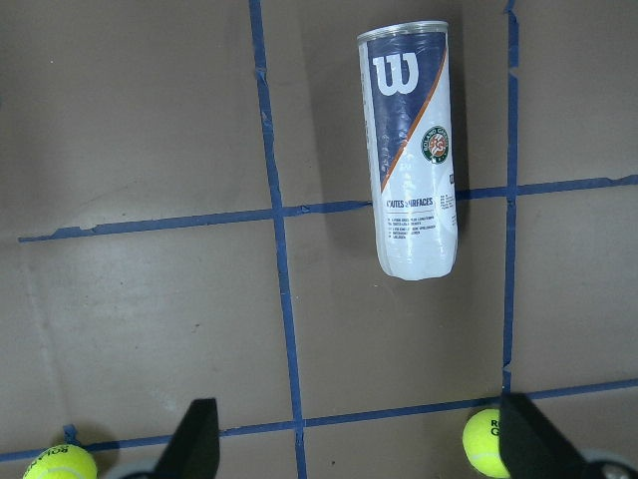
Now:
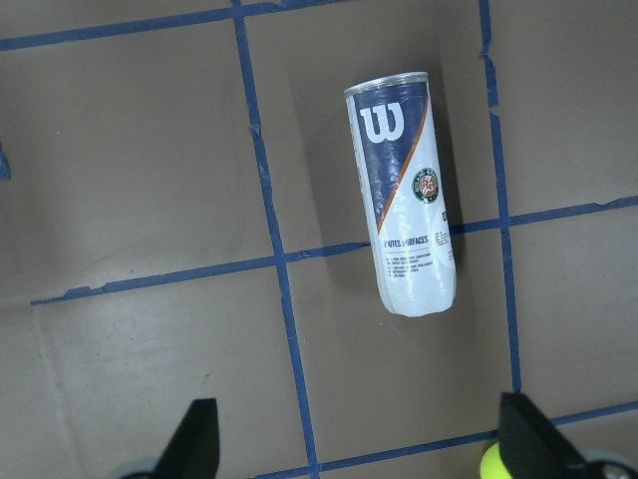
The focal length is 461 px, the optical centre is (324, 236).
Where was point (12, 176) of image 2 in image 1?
[2, 104]
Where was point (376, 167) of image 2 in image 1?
[385, 121]
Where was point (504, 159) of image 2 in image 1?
[519, 124]
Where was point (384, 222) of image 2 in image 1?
[388, 180]
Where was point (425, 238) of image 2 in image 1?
[429, 200]
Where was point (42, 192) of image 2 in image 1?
[32, 124]
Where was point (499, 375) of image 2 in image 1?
[491, 346]
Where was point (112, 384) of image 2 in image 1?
[99, 327]
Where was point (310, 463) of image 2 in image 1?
[295, 418]
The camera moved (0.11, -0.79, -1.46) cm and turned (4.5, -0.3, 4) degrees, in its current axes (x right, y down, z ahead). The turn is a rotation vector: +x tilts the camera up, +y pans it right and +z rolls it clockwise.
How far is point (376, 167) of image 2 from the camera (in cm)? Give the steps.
Same point in image 1: (385, 121)
Lens distortion: small
Corrected for the turn = (385, 121) rotated by (-4.5, 0.3, -4) degrees = (380, 155)
Shift in y = 155 - 167 = -12 px
Pixels from centre = 155 - 236 = -81 px
Depth = (focal length · move down - pixels from centre · move ahead) / shift = (461 · (-0.79) - (-81) · (-1.46)) / (-12) = (-364.19 - 118.26) / (-12) = -482.45 / (-12) = 40.2 cm
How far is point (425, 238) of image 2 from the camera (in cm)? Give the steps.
Same point in image 1: (429, 200)
Lens distortion: small
Corrected for the turn = (429, 200) rotated by (-4.5, 0.3, -4) degrees = (430, 229)
Shift in y = 229 - 238 = -9 px, too small to triangulate
Estimated depth ≈ 40.5 cm
